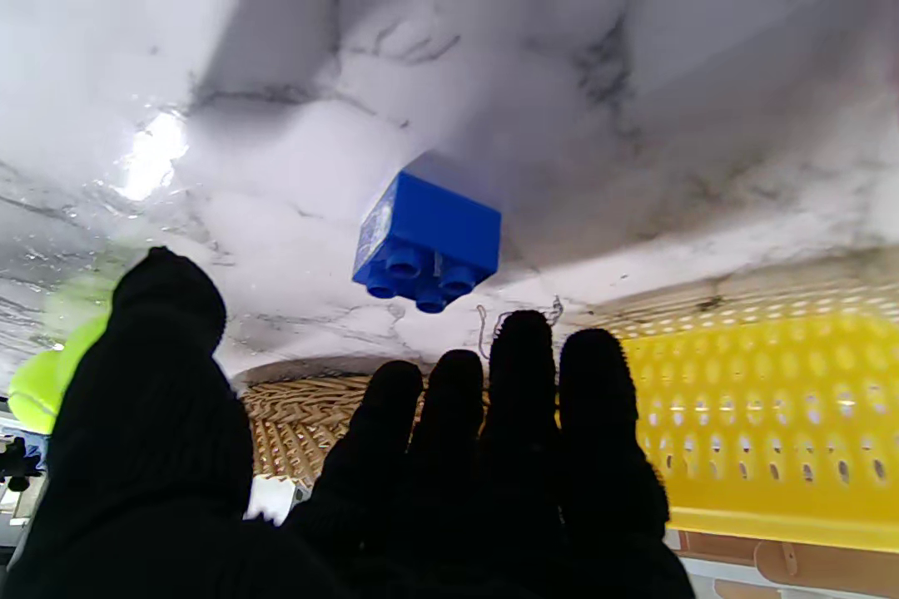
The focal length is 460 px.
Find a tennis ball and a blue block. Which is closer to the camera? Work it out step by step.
Tennis ball: at (33, 402), depth ≈ 32.0 cm
Blue block: at (429, 242), depth ≈ 11.4 cm
Depths: 11.4 < 32.0
Answer: blue block
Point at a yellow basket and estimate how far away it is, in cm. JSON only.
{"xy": [792, 404], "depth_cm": 13.0}
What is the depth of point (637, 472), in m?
0.10
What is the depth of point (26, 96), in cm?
11.0
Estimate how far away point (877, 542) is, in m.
0.10
